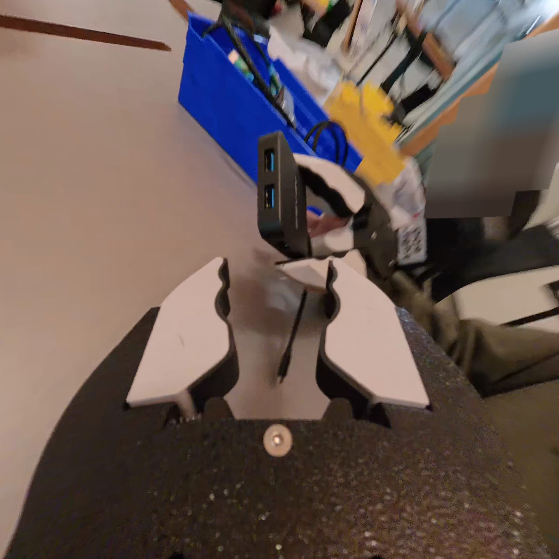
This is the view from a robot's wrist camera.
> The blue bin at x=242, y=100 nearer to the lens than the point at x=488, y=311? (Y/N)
Y
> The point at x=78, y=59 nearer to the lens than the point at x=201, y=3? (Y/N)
Y
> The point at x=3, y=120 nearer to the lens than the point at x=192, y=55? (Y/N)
Y
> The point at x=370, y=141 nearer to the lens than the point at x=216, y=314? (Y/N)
N
